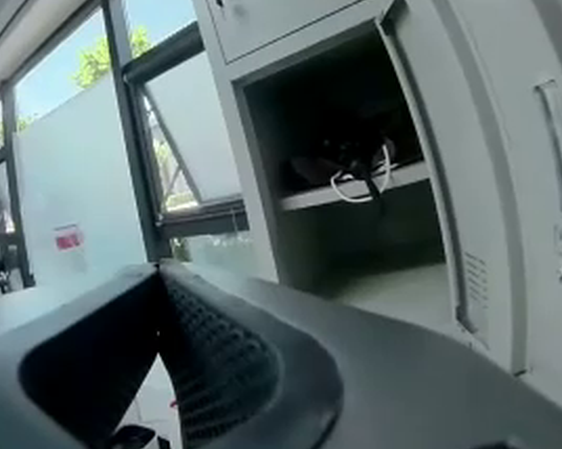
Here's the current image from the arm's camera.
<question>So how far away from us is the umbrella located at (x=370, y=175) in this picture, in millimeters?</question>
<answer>The umbrella located at (x=370, y=175) sits about 489mm away.</answer>
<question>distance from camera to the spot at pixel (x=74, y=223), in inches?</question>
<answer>Approximately 46in.</answer>
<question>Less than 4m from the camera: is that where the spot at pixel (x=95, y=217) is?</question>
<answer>yes</answer>
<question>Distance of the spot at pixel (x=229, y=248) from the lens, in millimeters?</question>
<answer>About 1430mm from the camera.</answer>
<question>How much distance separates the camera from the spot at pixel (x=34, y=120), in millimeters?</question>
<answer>Looks like 1781mm.</answer>
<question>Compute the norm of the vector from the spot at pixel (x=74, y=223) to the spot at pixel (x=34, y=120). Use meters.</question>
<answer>Approximately 1.33m.</answer>
